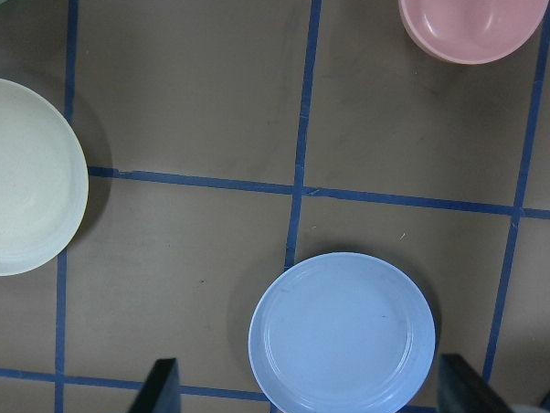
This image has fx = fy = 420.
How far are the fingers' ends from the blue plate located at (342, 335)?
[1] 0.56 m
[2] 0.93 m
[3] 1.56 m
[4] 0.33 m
4
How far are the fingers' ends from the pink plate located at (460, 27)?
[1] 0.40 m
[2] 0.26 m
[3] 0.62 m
1
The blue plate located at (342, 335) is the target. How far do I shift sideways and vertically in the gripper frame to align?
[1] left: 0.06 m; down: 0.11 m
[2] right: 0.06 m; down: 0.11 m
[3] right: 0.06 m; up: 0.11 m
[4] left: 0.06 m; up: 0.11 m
2
